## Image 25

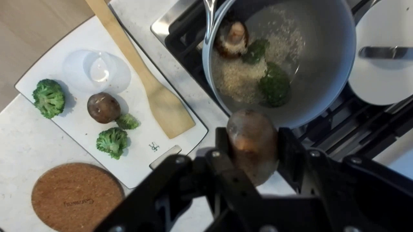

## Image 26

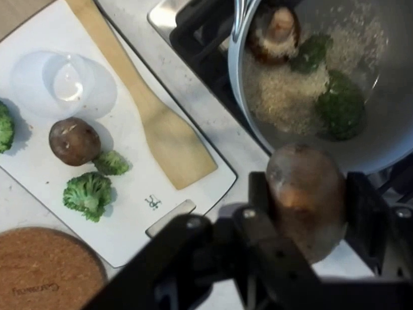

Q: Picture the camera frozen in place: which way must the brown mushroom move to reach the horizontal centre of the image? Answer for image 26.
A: Right.
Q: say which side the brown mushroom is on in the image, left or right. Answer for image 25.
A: Left.
